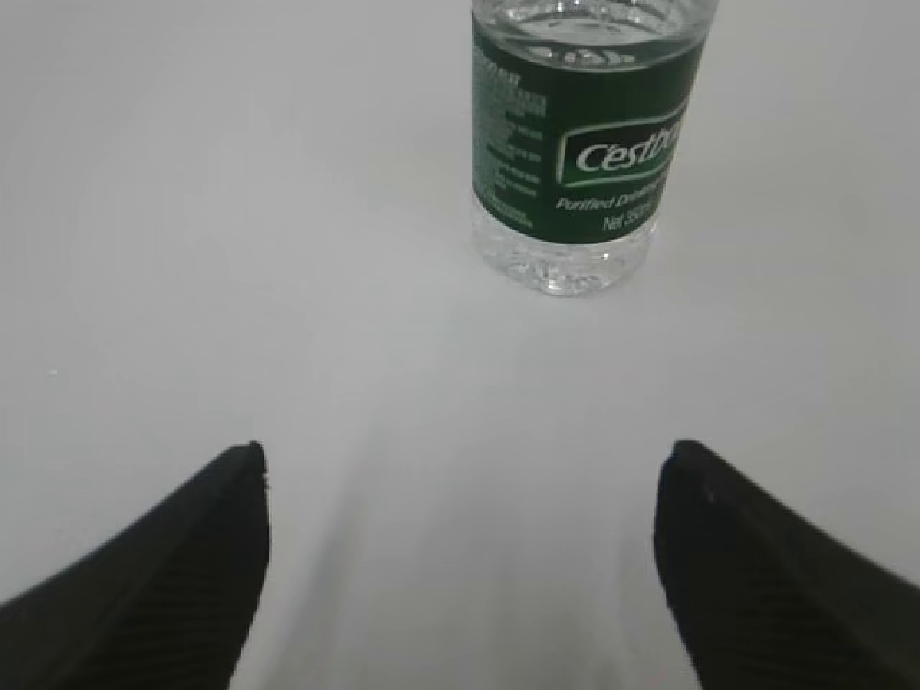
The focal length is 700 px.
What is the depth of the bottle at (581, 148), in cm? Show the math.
True size ≈ 5.5 cm
Endpoints: (472, 148), (676, 148)
Size in pixels = 676 - 472 = 204 px
Depth = focal length × true size / size in pixels = 700 × 5.5 / 204 = 18.9 cm
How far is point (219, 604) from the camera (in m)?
0.09
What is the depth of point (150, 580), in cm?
7.6
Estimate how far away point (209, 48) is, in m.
0.32
